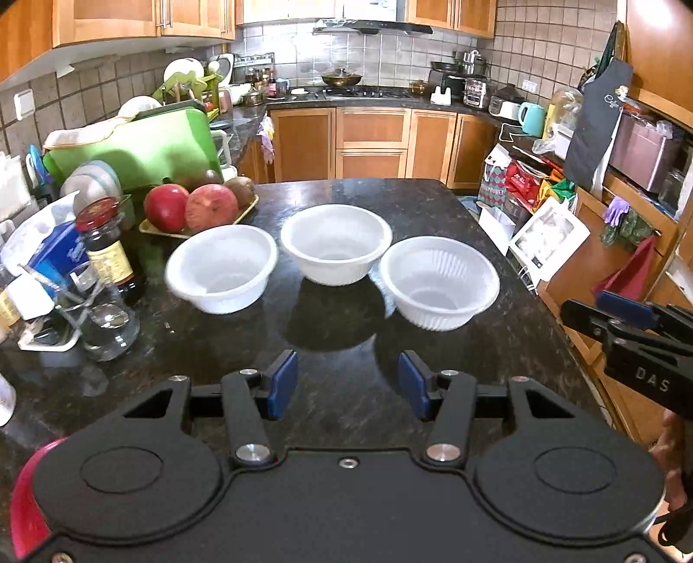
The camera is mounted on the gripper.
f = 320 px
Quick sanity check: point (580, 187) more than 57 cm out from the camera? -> Yes
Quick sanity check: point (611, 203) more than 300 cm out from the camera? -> No
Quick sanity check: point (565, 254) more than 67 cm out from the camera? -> Yes
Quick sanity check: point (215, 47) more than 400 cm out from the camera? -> No
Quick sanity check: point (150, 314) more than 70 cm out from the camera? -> No
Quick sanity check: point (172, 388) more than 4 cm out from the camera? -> Yes
